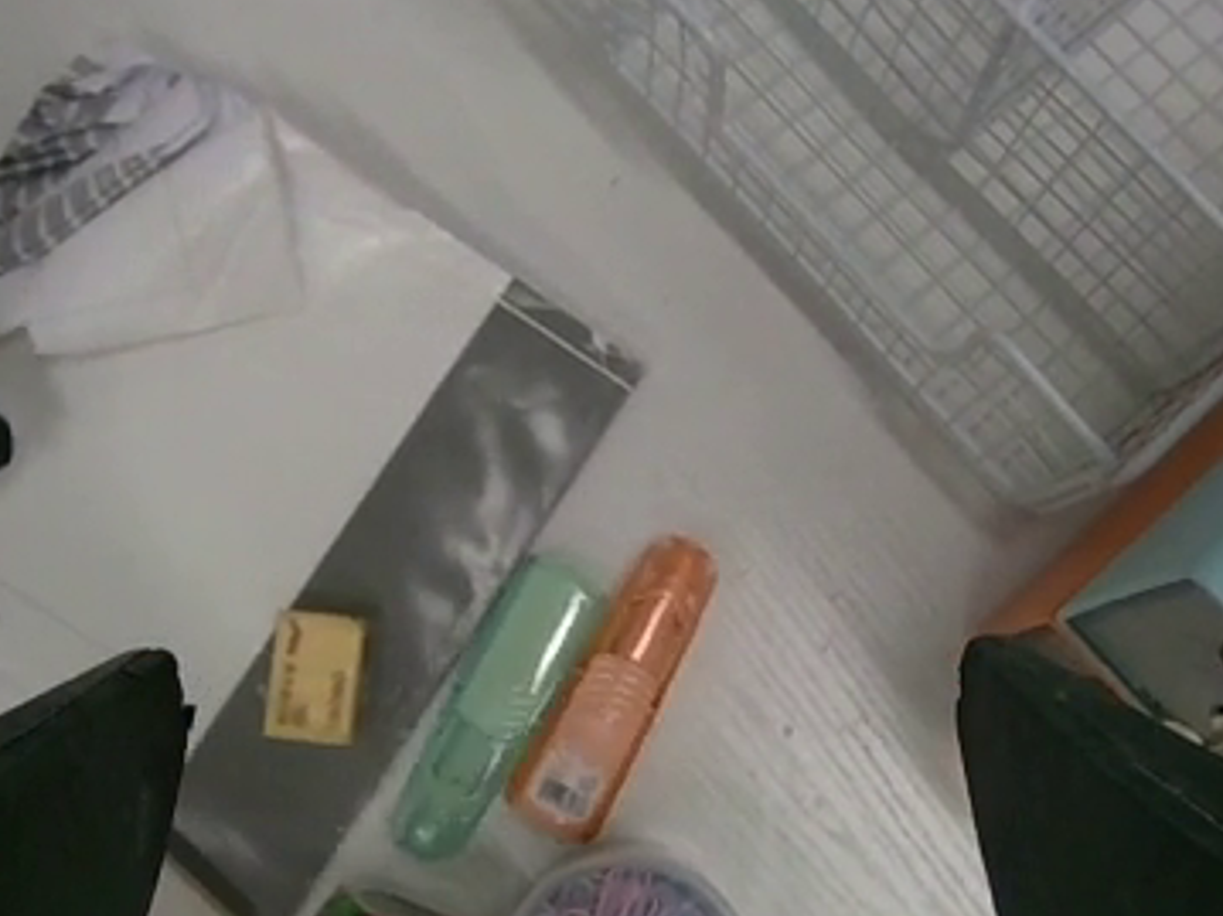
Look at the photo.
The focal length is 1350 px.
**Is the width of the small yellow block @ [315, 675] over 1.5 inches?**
no

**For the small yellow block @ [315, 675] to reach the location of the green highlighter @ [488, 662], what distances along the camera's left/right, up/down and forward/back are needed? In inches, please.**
right by 1.8 inches, up by 0.1 inches and forward by 0.5 inches

